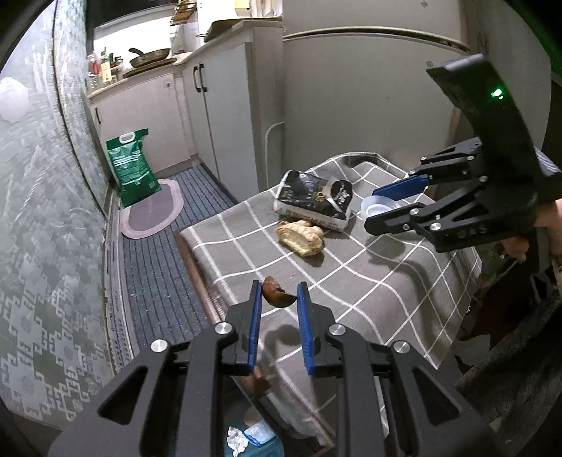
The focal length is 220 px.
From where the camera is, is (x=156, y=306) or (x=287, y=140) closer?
(x=287, y=140)

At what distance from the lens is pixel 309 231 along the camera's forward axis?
0.616 feet

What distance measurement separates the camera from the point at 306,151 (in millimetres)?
501

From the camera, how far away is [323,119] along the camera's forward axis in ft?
1.303

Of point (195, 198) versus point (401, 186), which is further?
point (195, 198)

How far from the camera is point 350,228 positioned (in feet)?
0.718

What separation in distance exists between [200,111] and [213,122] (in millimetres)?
197

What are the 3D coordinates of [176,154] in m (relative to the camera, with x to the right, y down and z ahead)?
(-0.667, -0.509, 1.234)

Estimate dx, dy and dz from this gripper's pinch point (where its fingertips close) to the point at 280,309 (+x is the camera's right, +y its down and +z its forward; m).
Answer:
(0.001, 0.022, 0.024)

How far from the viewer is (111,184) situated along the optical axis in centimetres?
107.1

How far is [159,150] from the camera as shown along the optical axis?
1143mm

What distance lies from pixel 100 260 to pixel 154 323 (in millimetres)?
305

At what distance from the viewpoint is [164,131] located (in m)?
1.088

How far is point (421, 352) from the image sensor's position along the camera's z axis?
126 mm

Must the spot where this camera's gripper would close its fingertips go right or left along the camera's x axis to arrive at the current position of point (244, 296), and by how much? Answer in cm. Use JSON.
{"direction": "left", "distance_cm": 2.5}

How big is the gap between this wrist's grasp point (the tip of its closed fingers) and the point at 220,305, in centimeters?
5.1

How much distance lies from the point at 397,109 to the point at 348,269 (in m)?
0.257

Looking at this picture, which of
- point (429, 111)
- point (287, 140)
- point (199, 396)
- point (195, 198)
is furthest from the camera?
point (195, 198)

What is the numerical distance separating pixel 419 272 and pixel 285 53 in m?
0.514

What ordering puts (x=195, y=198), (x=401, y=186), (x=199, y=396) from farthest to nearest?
1. (x=195, y=198)
2. (x=401, y=186)
3. (x=199, y=396)

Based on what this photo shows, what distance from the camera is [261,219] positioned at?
224mm

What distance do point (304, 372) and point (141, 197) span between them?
1.323 meters

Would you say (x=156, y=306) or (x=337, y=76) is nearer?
(x=337, y=76)

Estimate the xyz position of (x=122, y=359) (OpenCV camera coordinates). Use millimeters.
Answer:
(-424, 344, 394)

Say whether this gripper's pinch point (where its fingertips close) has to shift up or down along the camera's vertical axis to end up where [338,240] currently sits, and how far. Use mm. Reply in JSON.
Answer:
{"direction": "up", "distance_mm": 27}

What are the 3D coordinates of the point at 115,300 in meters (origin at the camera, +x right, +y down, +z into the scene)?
(-0.547, 0.225, 0.541)
